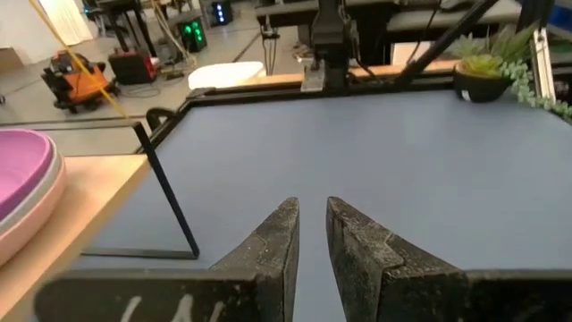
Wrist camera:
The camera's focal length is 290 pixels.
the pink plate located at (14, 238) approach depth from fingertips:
4.7 cm.
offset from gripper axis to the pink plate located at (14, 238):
Left: 17.1 cm and down: 4.3 cm.
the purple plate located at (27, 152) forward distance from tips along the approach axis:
12.3 cm.
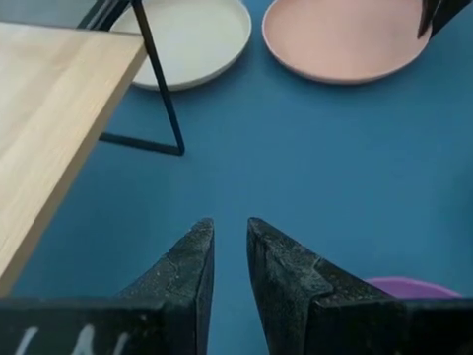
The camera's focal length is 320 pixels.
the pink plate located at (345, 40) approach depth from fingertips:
34.6 cm.
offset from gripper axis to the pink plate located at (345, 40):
Right: 17.1 cm and up: 8.6 cm.
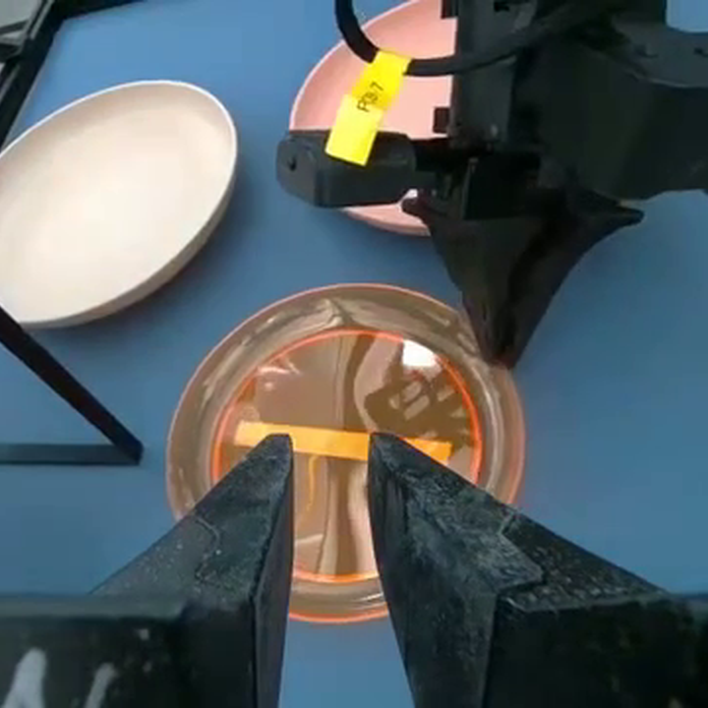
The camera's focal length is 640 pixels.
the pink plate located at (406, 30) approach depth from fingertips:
35.1 cm.
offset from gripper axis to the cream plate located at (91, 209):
Left: 13.5 cm and up: 0.6 cm.
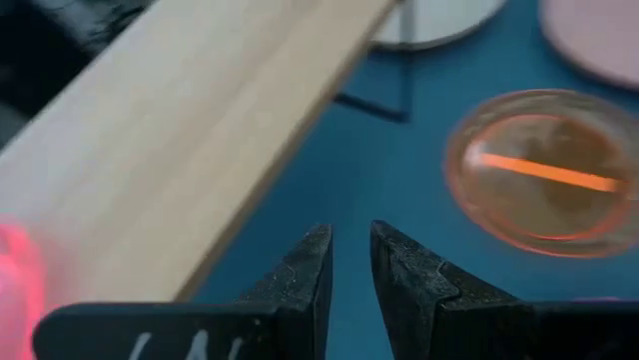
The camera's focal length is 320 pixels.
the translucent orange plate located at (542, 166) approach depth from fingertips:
17.2 cm.
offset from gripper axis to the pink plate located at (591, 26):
Right: 26.4 cm and up: 9.4 cm.
